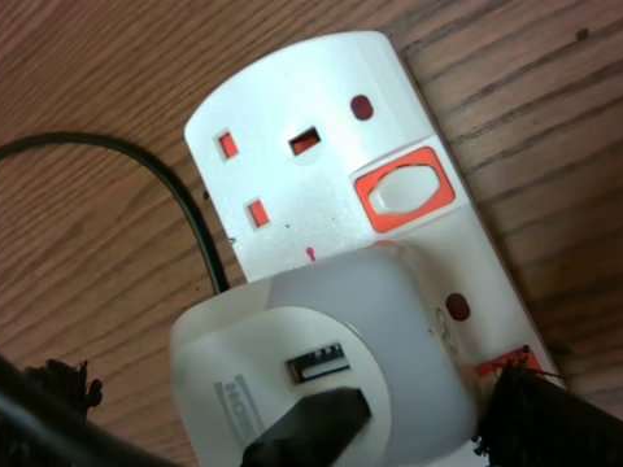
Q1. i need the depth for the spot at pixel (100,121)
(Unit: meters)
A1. 0.174 meters

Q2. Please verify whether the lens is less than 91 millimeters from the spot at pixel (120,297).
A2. Nope

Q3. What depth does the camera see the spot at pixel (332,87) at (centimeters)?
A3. 10.8 centimeters

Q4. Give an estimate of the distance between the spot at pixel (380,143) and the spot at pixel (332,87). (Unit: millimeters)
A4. 19 millimeters

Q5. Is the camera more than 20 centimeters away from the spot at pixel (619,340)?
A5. Nope

